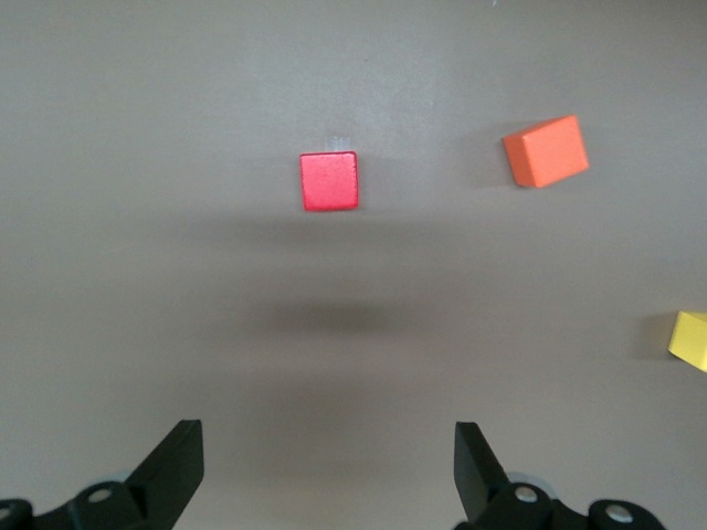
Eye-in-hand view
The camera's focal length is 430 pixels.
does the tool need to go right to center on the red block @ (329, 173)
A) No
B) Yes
A
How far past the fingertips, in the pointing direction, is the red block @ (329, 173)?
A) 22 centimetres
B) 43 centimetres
A
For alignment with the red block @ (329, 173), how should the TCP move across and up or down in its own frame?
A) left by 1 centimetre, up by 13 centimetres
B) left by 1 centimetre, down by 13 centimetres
A
